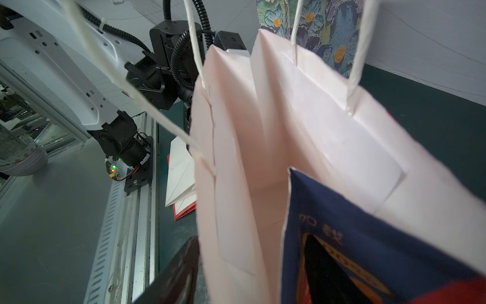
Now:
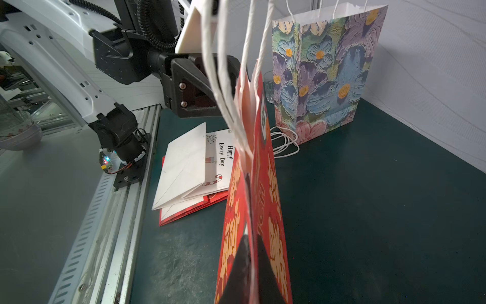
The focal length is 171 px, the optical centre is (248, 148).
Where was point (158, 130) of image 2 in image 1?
[158, 132]
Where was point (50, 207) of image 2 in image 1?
[68, 222]
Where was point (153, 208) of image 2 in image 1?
[166, 205]
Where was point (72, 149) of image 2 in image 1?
[79, 165]
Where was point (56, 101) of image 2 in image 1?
[56, 122]
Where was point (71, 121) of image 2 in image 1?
[73, 139]
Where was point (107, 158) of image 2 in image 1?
[114, 166]
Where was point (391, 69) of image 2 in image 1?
[386, 24]
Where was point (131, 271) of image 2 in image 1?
[155, 266]
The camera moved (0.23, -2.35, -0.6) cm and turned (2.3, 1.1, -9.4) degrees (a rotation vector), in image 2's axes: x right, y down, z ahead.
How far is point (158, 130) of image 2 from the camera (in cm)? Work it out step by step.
In image 1: (158, 132)
Lens distortion: small
Corrected for the turn = (158, 132) rotated by (-2.3, -1.1, 9.4) degrees = (158, 124)
Parallax in y = 124 − 130 = -6 px, too small to triangulate
Estimated depth ≈ 61.8 cm
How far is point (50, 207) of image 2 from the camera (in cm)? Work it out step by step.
In image 1: (68, 222)
Lens distortion: small, but non-square pixels can throw off triangulation
Estimated depth ≈ 41.5 cm
